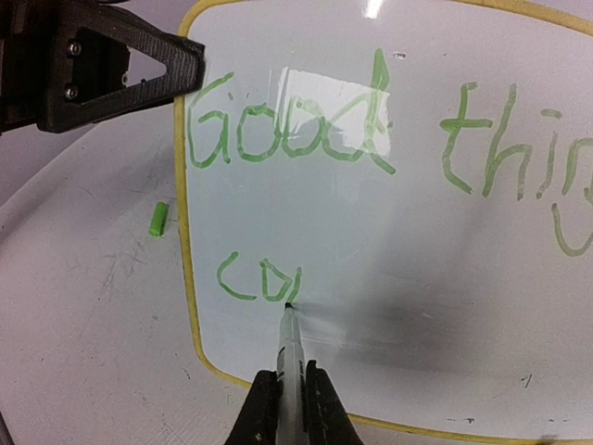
point (534,28) z-depth = 0.074 meters
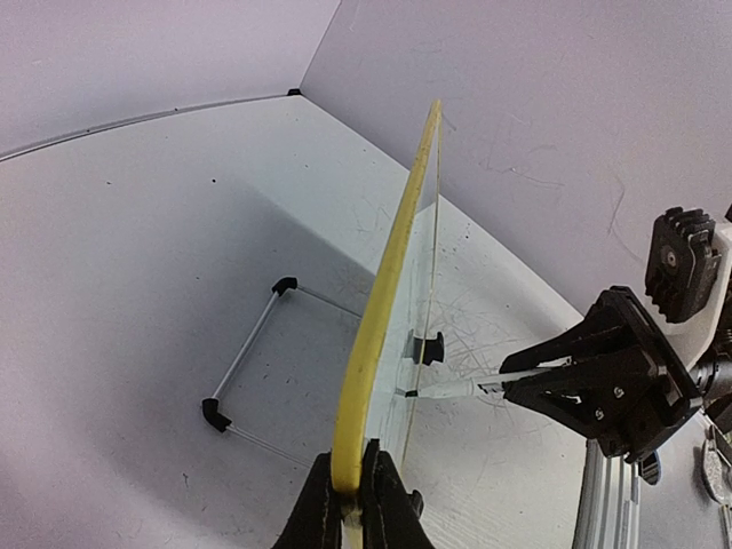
point (445,225) z-depth = 0.596 meters
